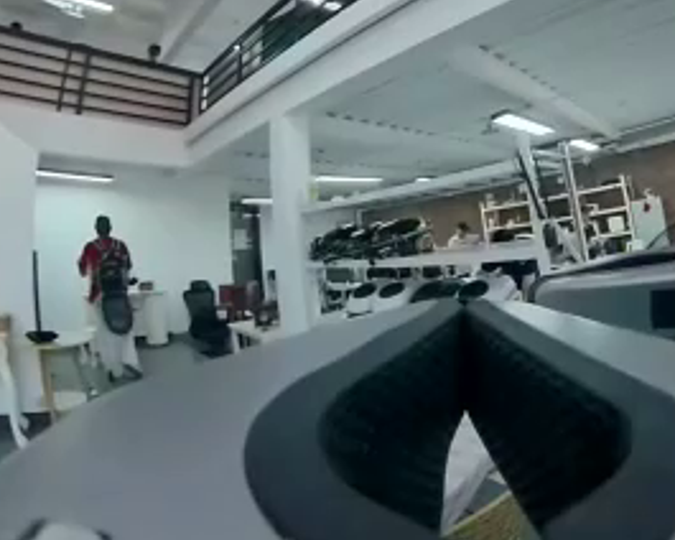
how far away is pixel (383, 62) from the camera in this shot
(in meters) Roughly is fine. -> It's roughly 2.14 m from the lens.
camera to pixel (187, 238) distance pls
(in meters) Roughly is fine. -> It's 6.24 m away.
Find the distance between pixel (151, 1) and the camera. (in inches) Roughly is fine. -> Maybe 252 in.
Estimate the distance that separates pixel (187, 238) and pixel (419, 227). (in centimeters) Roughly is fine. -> The distance is about 465 cm.
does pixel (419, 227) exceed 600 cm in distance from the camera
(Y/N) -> N
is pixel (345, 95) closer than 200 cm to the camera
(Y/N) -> N
